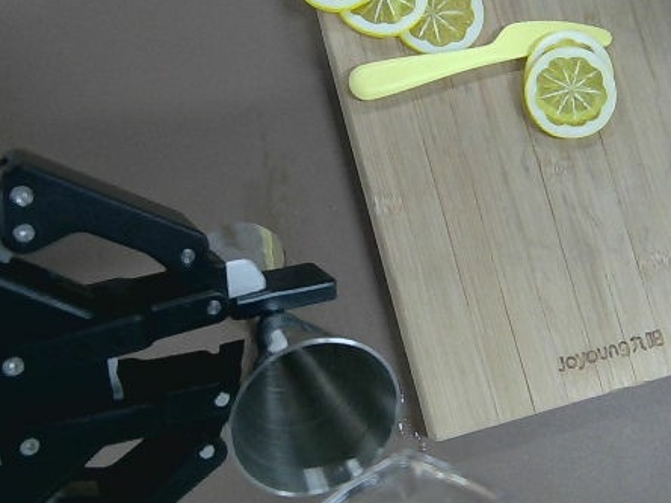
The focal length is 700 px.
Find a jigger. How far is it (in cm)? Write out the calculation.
Position in the image: (315, 410)
Opposite edges: (241, 391), (390, 434)
Size in the image = √((390 - 241)² + (434 - 391)²) = 155 px
Real size ≈ 4.3 cm
Depth = focal length · real size / size in the image = 700 · 4.3 / 155 = 19.4 cm
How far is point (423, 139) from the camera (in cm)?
42.7
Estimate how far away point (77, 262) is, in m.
0.412
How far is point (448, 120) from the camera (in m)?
0.430
